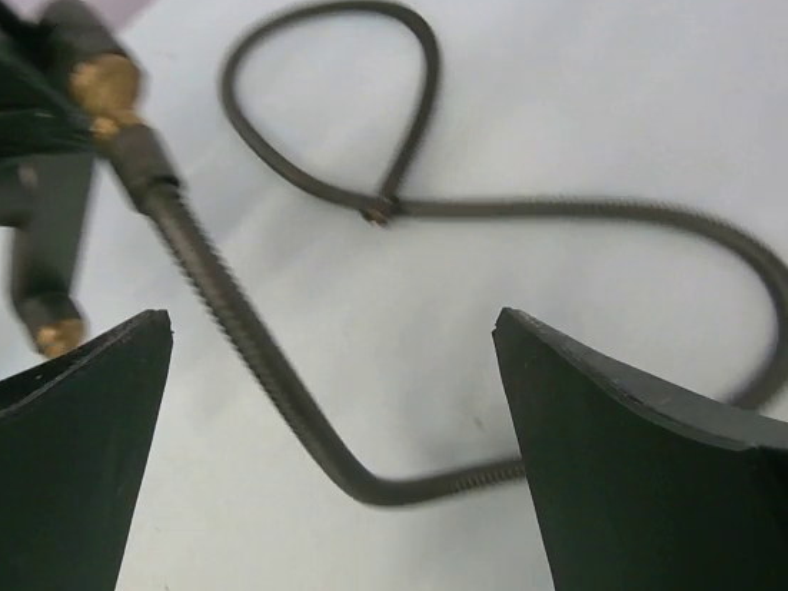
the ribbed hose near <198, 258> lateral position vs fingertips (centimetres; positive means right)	-4
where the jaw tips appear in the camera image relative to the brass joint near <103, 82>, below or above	below
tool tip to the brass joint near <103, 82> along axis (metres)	0.10
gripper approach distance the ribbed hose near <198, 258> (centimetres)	4
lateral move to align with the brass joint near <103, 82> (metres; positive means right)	-0.08
